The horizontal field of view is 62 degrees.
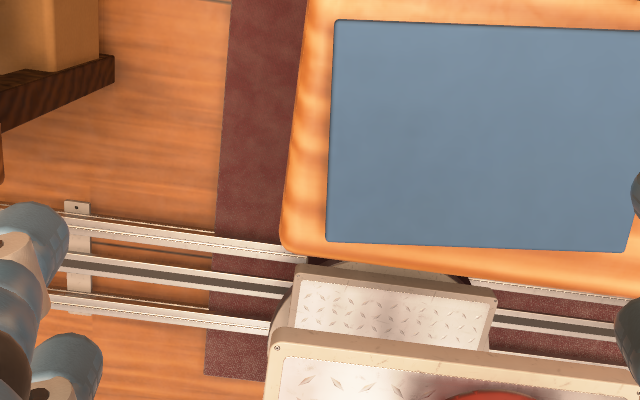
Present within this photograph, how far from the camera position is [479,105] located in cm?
43.4

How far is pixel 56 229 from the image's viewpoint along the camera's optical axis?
125 millimetres

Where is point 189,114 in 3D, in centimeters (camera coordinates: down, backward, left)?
(-19.1, -119.8, 29.1)

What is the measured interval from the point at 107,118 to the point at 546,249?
3.338 feet

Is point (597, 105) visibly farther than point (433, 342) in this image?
No

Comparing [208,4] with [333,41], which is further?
[208,4]

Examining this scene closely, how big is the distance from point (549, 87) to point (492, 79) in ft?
0.152

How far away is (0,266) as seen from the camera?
0.322 ft

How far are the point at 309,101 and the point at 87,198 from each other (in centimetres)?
98.1

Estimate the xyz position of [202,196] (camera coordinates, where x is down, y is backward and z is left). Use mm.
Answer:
(-8, -1271, 278)

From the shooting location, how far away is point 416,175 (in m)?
0.456

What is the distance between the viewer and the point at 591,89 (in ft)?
1.404

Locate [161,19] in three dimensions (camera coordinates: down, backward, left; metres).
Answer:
(-0.378, -1.125, 0.332)

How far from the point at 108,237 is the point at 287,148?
1.566ft

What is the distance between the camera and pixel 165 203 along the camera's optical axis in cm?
127.9

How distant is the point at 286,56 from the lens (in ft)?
3.714

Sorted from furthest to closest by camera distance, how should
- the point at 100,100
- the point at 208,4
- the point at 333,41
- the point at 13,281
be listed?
the point at 100,100 → the point at 208,4 → the point at 333,41 → the point at 13,281

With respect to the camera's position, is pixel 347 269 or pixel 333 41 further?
pixel 347 269

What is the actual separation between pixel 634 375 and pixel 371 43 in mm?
337

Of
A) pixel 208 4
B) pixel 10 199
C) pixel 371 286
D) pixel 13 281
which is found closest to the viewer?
pixel 13 281

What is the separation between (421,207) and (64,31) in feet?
2.512

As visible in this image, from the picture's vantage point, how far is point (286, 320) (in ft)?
3.649

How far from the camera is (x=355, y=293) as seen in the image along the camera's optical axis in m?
1.039
